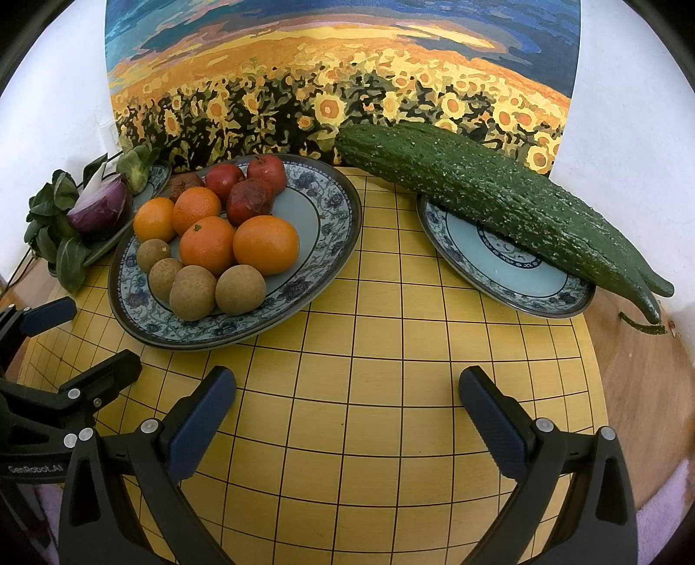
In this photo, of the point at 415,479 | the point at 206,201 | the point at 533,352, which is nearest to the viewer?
the point at 415,479

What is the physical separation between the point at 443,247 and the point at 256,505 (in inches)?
6.21

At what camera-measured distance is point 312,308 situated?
0.135 meters

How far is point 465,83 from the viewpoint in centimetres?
15.1

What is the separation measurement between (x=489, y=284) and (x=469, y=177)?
0.202ft

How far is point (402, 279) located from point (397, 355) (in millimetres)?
46

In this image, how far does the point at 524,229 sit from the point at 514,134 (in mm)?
122

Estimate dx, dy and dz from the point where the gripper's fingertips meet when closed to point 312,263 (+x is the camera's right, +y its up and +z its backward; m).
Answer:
(-0.020, 0.052, -0.013)

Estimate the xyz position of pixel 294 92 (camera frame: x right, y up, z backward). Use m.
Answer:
(-0.046, 0.169, -0.178)

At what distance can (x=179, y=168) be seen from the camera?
236 mm

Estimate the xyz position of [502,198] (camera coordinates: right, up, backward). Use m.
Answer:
(0.086, 0.052, -0.124)

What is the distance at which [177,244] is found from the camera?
15.2cm

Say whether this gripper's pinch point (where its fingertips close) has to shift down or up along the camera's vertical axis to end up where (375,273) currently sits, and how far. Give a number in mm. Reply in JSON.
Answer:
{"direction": "up", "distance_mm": 47}

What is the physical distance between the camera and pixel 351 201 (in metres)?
0.160

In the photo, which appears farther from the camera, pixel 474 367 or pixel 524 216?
pixel 524 216

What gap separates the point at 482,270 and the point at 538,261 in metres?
0.056

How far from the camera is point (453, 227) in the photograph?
0.165m

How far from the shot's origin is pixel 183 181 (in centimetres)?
15.4

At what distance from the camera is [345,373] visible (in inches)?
4.55

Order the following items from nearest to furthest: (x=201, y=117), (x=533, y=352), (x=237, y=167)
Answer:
(x=533, y=352), (x=237, y=167), (x=201, y=117)

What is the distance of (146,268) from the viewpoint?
129 mm

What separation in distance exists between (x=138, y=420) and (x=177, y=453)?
0.245ft

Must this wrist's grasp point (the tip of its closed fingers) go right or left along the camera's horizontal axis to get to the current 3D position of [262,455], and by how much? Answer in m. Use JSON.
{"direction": "left", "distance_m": 0.037}

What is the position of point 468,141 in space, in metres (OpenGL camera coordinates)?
(0.085, 0.107, -0.155)

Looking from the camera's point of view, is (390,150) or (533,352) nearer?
(533,352)

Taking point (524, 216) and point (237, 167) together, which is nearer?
point (524, 216)

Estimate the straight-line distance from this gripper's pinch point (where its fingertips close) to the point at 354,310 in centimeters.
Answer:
2.7
